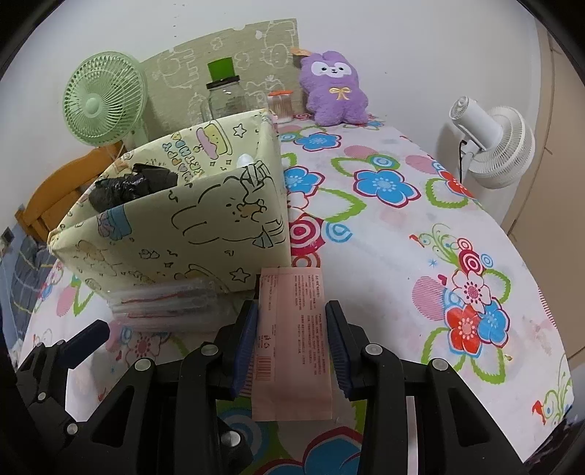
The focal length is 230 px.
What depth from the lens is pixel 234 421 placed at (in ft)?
0.340

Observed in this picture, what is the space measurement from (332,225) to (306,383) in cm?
14.3

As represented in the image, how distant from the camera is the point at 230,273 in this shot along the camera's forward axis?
14.1 centimetres

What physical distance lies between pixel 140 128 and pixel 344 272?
539 mm

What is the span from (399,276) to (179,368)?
15.6 centimetres

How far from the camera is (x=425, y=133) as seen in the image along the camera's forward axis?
563 mm

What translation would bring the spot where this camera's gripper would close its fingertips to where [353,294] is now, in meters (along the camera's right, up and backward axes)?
(0.044, 0.005, -0.026)

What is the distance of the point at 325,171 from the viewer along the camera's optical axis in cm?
27.7

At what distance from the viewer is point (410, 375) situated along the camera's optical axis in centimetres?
6.4

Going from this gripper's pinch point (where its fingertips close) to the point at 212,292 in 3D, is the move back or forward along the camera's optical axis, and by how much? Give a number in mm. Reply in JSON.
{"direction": "forward", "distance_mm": 19}

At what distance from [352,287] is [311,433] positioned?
0.105 m

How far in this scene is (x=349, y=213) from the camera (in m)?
0.215

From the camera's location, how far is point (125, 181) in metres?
0.137

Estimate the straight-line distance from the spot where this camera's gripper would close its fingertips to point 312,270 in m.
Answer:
0.028

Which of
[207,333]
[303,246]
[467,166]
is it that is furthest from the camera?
[467,166]

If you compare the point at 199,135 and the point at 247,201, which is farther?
the point at 199,135

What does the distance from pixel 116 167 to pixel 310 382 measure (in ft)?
0.937

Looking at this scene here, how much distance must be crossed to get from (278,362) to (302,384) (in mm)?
17

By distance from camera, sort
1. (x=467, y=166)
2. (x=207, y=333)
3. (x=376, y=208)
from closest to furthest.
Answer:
(x=207, y=333) < (x=376, y=208) < (x=467, y=166)

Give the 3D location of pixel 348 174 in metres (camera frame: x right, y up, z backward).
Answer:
(0.072, 0.096, -0.266)

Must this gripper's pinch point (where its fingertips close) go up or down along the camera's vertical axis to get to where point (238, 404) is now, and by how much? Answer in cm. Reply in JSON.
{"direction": "down", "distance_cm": 5.8}

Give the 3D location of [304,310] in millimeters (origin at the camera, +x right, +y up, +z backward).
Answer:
(8, -32, -119)

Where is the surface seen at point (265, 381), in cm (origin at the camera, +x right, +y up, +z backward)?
(-1.2, -6.5, -9.7)

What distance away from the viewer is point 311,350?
0.343ft

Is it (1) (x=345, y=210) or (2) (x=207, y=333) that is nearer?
(2) (x=207, y=333)

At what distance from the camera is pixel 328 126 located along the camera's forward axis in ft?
1.360

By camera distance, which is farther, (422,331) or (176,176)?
(176,176)
